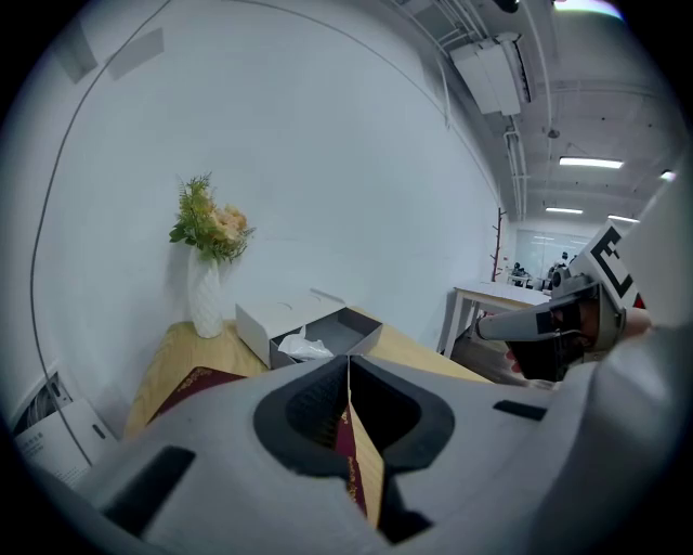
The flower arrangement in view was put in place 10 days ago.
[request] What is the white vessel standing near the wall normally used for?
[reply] It is a vase, which is normally used for holding and displaying flowers.
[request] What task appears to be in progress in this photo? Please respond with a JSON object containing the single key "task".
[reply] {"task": "handling items at a table with a robotic gripper, possibly packing or unpacking a box"}
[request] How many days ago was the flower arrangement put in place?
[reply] The flower arrangement was put in place 10 days ago.
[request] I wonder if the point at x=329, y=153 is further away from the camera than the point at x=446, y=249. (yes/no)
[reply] No
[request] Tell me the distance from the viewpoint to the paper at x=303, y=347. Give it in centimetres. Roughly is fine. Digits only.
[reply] 25
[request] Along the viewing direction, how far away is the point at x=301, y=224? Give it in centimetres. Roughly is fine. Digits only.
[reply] 46
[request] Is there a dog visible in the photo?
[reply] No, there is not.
